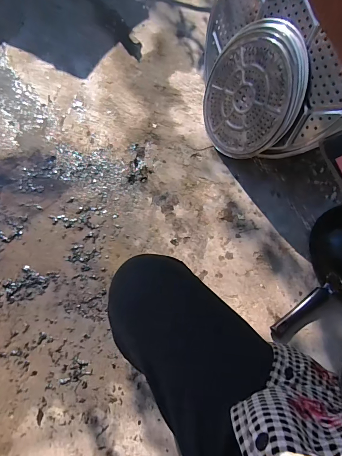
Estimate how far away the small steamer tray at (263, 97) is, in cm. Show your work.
Edges: (289, 22), (223, 154)
True size ≈ 42.1 cm
Size in the image = √((289 − 223)² + (154 − 22)²) = 148 px
Focal length ≈ 310 px
Distance from the camera = focal length × true size / size in the image = 310 × 42.1 / 148 = 88.2 cm
